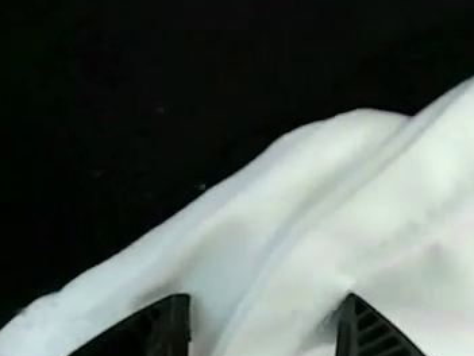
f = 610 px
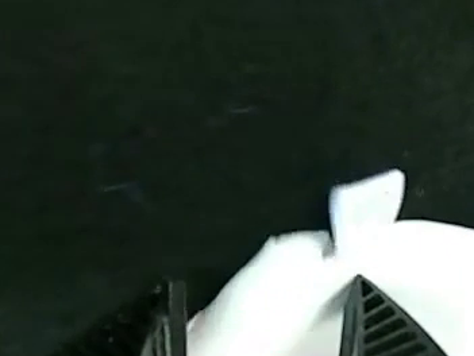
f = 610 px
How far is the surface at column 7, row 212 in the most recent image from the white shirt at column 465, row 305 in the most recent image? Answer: 10.6 cm
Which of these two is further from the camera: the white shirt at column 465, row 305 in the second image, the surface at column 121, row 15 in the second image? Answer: the white shirt at column 465, row 305 in the second image
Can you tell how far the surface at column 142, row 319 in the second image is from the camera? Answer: 12.0 cm
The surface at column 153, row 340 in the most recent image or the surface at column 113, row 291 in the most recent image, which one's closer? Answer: the surface at column 153, row 340 in the most recent image
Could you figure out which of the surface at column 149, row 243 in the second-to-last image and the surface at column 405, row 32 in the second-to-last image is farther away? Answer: the surface at column 149, row 243 in the second-to-last image
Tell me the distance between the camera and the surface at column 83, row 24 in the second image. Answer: 11.2 cm
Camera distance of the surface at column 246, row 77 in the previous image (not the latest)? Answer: 11.4 cm
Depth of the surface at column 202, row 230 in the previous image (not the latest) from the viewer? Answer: 12.9 cm
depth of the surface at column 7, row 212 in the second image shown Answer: 13.1 cm
